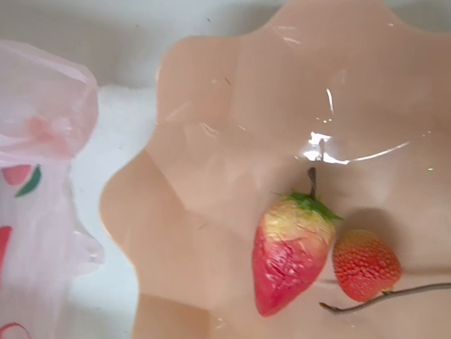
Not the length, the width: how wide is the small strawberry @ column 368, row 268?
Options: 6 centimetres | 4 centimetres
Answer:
4 centimetres
